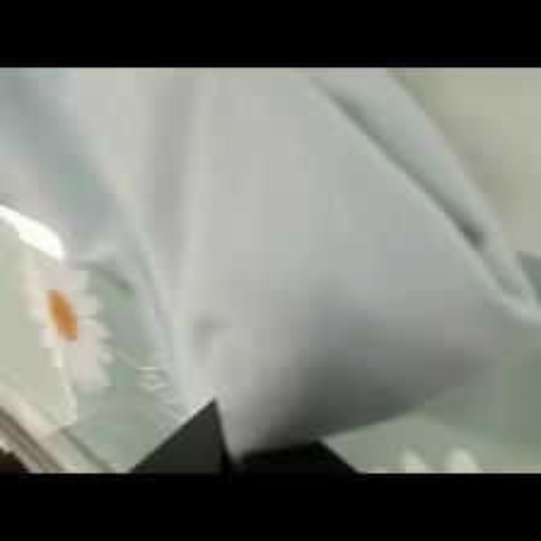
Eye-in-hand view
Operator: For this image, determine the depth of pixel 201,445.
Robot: about 14.6 cm
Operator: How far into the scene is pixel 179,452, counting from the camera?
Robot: about 14.0 cm
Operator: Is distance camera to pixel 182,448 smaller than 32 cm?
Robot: yes
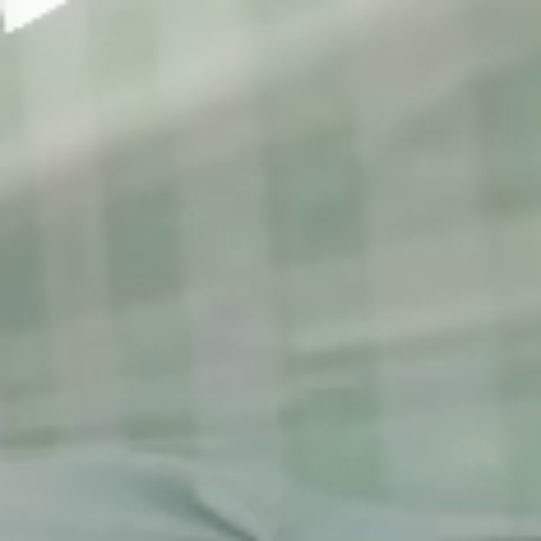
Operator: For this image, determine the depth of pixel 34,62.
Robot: about 44.3 cm
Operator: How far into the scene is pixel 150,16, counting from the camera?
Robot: about 40.3 cm
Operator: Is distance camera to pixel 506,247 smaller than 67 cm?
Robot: yes
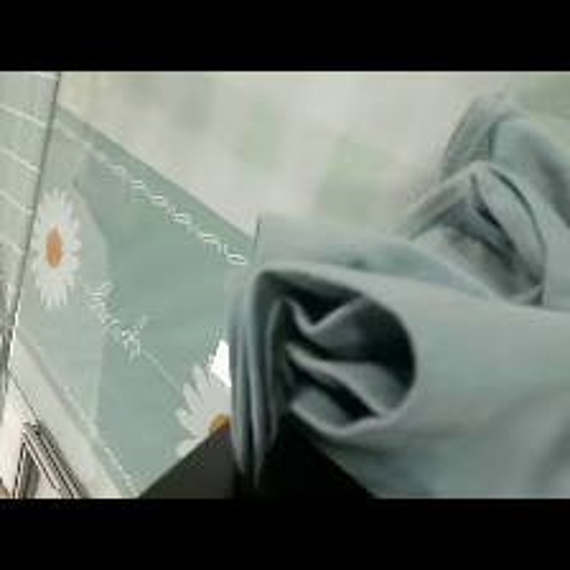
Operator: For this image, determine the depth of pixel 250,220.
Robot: about 38.2 cm
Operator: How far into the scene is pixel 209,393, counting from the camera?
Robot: about 42.5 cm
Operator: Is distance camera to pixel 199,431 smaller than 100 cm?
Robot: yes
